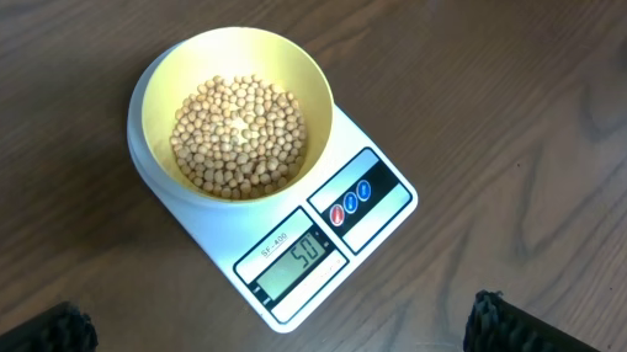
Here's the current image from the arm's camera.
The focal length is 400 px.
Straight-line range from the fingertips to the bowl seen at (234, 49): 23 cm.
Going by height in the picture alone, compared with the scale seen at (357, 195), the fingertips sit lower.
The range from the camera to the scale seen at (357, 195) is 31 cm.
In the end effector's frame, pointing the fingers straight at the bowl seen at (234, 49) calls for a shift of 3 cm left and 3 cm up.
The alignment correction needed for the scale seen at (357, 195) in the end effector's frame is 6 cm right and 7 cm down.
